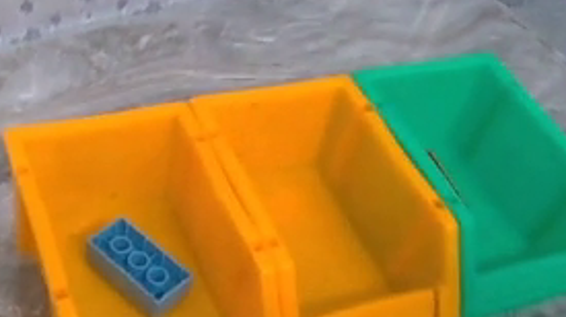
Operator: If the light blue brick seen at (126, 256) swapped spots with whatever lies at the centre of the frame, would the centre item head left or right?
Robot: left
Operator: Which side border of the image, right or left, has more space between it and the light blue brick seen at (126, 256)?
Robot: right
